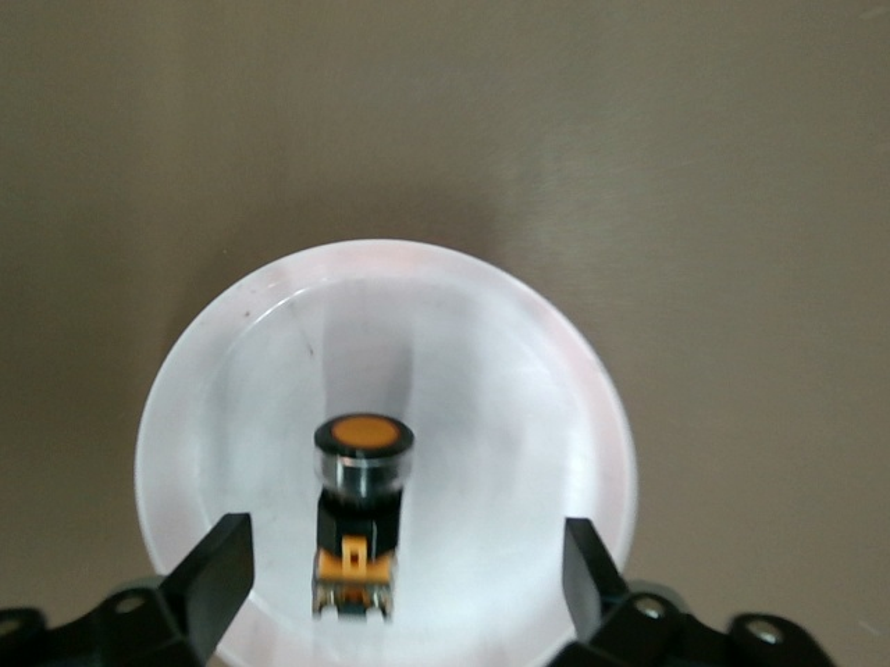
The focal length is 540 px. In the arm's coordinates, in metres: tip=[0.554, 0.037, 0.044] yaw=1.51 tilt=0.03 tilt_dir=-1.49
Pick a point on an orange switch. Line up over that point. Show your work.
Orange switch: pixel (363, 517)
Spot straight below the gripper: (423, 473)
Gap right in the picture ≈ -0.018 m
Gap up in the picture ≈ 0.000 m
Picture right, in the arm's axes = (cos(yaw), sin(yaw)) = (cos(1.51), sin(1.51)) = (0.061, 0.998)
Picture up, in the arm's axes = (-sin(yaw), cos(yaw)) = (-0.998, 0.061)
Move = gap right · picture right + gap up · picture up = -0.018 · (0.061, 0.998) + 0.000 · (-0.998, 0.061) = (-0.001, -0.018) m
Target = tip + move = (0.554, 0.037) + (-0.001, -0.018) = (0.553, 0.019) m
Distance to move = √((-0.001)² + (-0.018)²) = 0.018 m
Lined up before moving (within 0.02 m)? 0.018 < 0.02, so yes
